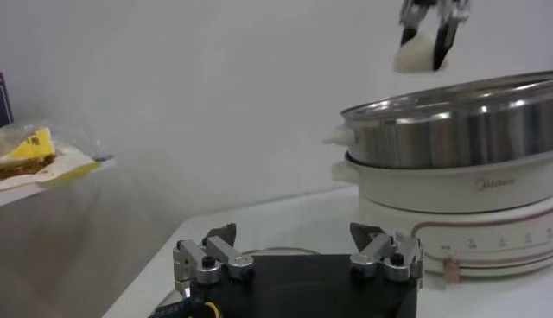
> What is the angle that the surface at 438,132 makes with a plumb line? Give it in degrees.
0 degrees
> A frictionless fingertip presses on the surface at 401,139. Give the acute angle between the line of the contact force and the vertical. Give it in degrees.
89 degrees
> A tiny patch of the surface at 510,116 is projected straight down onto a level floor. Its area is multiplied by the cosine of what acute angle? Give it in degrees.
90 degrees
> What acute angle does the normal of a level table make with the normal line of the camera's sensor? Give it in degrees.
79 degrees
